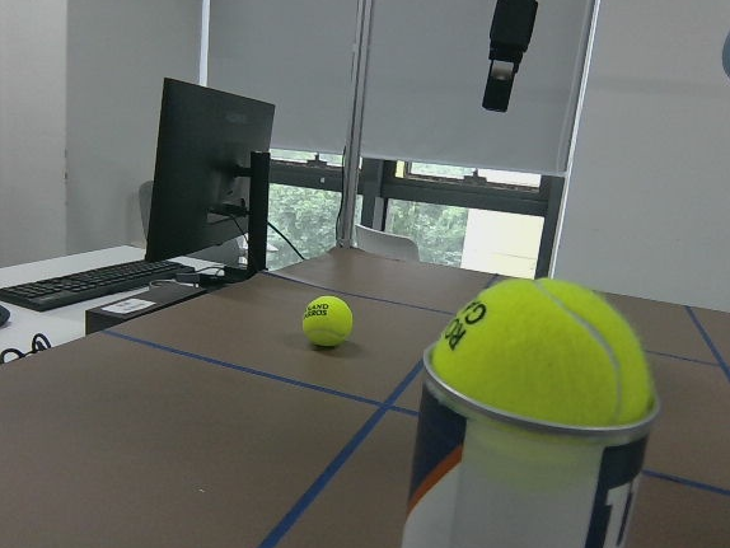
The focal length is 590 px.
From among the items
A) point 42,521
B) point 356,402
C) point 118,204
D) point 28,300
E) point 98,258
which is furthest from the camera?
point 118,204

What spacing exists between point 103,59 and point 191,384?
2.01 metres

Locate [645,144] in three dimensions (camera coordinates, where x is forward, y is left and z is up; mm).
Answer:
(2241, -1066, 493)

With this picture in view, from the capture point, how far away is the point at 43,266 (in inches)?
56.19

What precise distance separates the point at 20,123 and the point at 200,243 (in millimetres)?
1467

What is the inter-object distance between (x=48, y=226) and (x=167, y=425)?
6.486 feet

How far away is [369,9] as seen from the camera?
1.36 metres

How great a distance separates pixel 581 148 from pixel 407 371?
73.22 inches

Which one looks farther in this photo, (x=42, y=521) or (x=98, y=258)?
(x=98, y=258)

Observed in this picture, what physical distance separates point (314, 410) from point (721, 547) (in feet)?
1.23

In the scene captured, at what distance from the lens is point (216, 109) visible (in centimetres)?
113.4

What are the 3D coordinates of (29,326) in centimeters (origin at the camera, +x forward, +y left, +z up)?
(103.2, 58.6, -9.1)

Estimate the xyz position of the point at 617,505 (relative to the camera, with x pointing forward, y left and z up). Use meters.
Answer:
(0.172, -0.074, -0.067)

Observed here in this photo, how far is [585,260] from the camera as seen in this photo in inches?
93.44

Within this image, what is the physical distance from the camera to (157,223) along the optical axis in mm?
1004

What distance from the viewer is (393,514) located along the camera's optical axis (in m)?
0.46

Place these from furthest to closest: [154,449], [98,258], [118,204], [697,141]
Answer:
[118,204], [697,141], [98,258], [154,449]

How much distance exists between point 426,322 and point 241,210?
54.6 centimetres

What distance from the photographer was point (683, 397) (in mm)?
751

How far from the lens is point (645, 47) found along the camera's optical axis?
2.19 m

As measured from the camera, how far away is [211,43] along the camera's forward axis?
277.8 centimetres

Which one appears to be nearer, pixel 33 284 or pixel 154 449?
pixel 154 449

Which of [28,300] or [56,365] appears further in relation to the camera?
[28,300]
